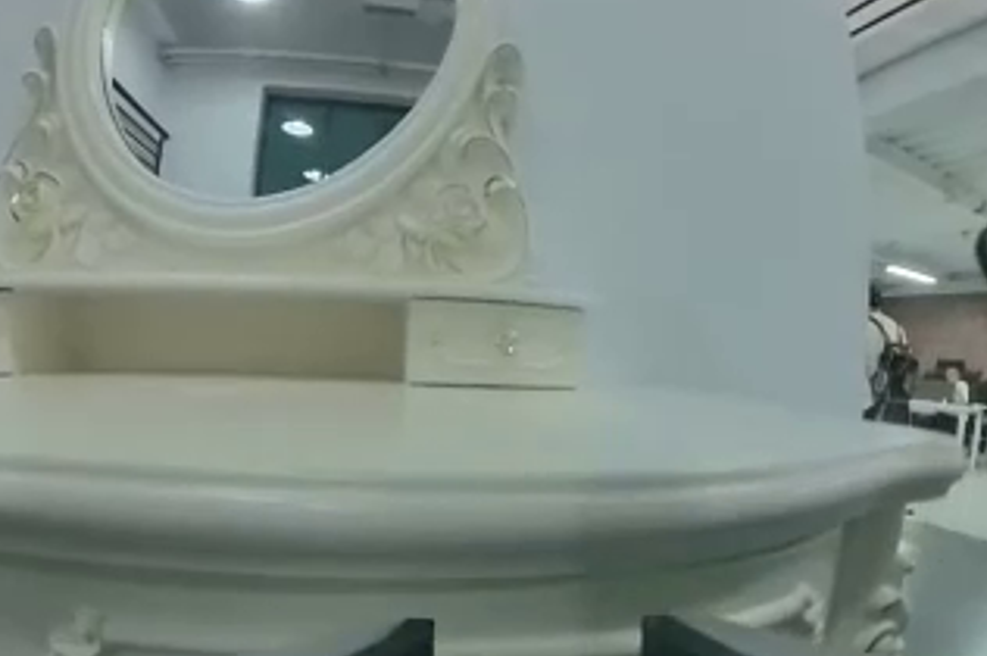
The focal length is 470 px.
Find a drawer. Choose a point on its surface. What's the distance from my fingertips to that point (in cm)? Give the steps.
Where the fingertips would meet: pixel (571, 614), depth: about 11.0 cm
Drawer: pixel (457, 345), depth: about 41.8 cm
Ahead = object depth - fingertip depth = 41.8 - 11.0 = 30.8 cm
Right of the fingertips: about -8.1 cm
Down from the fingertips: about -10.1 cm
Total distance = sqrt(ahead^2 + right^2 + down^2) = sqrt(30.8^2 + (-8.1)^2 + (-10.1)^2) = 33.4 cm
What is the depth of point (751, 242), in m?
0.704
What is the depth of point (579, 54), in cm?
58.2
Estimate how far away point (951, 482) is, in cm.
21.6
